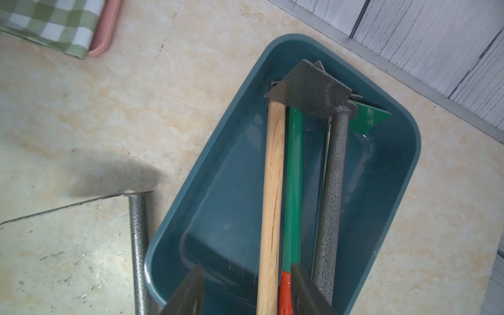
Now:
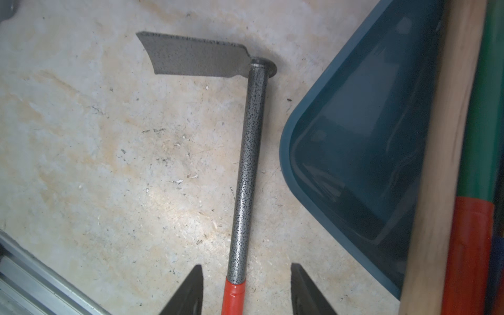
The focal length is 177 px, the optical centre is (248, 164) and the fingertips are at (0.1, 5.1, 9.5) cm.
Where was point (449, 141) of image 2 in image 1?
[268, 234]
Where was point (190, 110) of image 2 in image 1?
[86, 229]
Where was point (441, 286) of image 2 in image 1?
out of view
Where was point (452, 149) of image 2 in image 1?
[270, 240]
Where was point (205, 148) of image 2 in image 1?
[105, 259]
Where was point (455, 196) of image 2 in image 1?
[278, 273]
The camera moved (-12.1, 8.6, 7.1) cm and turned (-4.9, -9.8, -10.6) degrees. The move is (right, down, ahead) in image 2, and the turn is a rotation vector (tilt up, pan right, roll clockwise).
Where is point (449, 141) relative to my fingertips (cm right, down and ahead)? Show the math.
Match in image 1: (268, 234)
Lens distortion: small
With the camera's turn undone = (268, 234) rotated by (4.9, 9.8, 10.6) degrees = (286, 224)
Disparity in x = 286 - 449 = -163 px
Pixels from centre = 286 - 248 = 38 px
Depth = (focal length × move right - pixels from centre × move ahead) / disparity = (177 × (-12.1) - 38 × 7.1) / (-163) = (-2141.7 - 269.8) / (-163) = -2411.5 / (-163) = 14.8 cm
Right of the camera = (x - centre x) × depth / focal length = (449 - 248) × 14.8 / 177 = 16.8 cm
Down from the camera = (y - centre y) × depth / focal length = (141 - 164) × 14.8 / 177 = -1.9 cm
Offset = (right, down, depth) - fingertips = (16.8, -1.9, 14.8) - (0.1, 5.1, 9.5) = (16.7, -7.0, 5.3) cm
Between the fingers? no
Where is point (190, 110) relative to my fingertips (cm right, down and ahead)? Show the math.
Match in image 1: (86, 229)
Lens distortion: small, but non-square pixels can throw off triangulation
Estimated depth ≈ 21.8 cm
Right of the camera ≈ -7.2 cm
Down from the camera ≈ -6.2 cm
Offset = (right, down, depth) - fingertips = (-7.2, -6.2, 21.8) - (0.1, 5.1, 9.5) = (-7.3, -11.3, 12.3) cm
Between the fingers? no
